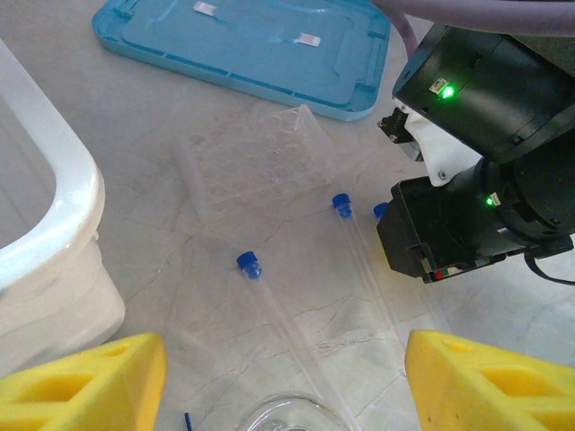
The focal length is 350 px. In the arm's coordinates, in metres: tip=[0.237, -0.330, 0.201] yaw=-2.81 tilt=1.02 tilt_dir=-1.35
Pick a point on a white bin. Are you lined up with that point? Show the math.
White bin: pixel (60, 301)
Where the gripper would land if it went straight down: (241, 403)
Offset right in the image ≈ -0.088 m
Offset up in the image ≈ 0.031 m
Image right, in the arm's axes = (cos(yaw), sin(yaw)) = (cos(-2.81), sin(-2.81)) = (-0.946, -0.326)
Image up, in the arm's axes = (-sin(yaw), cos(yaw)) = (0.326, -0.946)
Move = offset right × image right + offset up × image up = -0.088 × (-0.946, -0.326) + 0.031 × (0.326, -0.946) = (0.093, -0.001) m
Target = tip + move = (0.237, -0.330) + (0.093, -0.001) = (0.330, -0.331) m
Length of the move = √(0.093² + (-0.001)²) = 0.093 m
Lined up (within 0.02 m)? 0.093 ≥ 0.02, so no
